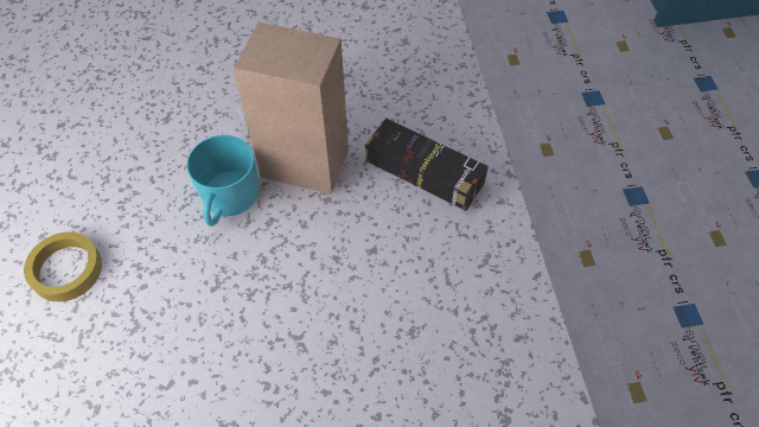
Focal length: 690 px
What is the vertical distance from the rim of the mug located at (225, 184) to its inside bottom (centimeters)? 8.0
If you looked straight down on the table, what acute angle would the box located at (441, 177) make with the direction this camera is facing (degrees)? 58
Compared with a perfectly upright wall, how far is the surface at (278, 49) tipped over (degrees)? 90
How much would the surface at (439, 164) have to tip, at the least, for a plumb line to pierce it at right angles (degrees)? 0
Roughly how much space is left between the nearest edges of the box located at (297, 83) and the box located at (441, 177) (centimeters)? 3.2
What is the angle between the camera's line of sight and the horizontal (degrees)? 58
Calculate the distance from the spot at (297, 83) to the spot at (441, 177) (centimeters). 27.2
